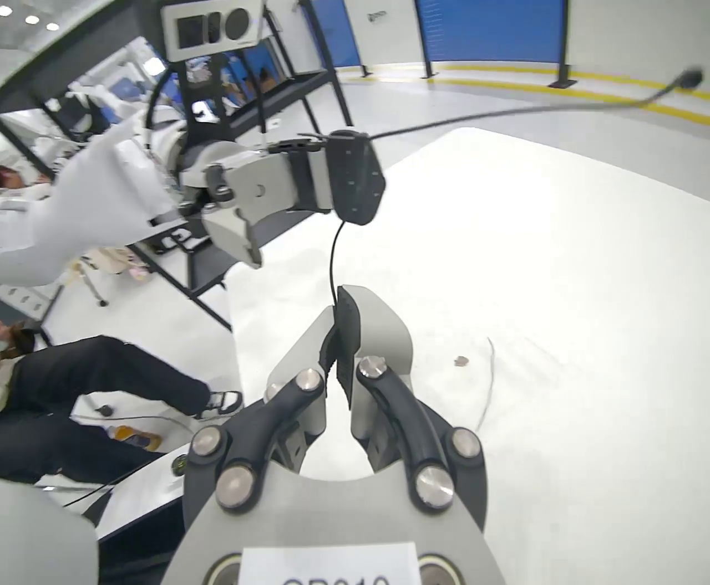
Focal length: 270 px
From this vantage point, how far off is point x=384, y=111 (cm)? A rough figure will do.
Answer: Around 215 centimetres.
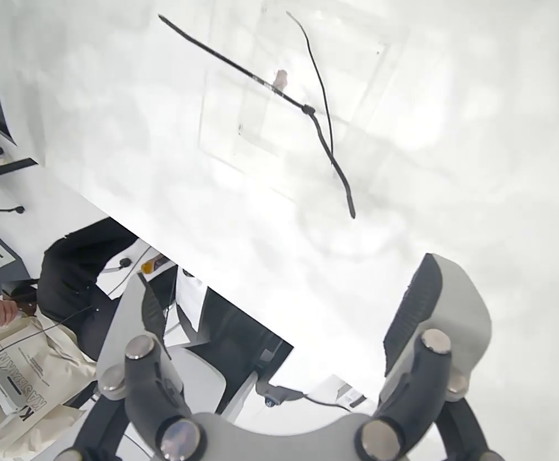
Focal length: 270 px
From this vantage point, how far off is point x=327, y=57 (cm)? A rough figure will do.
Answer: Around 17 centimetres.
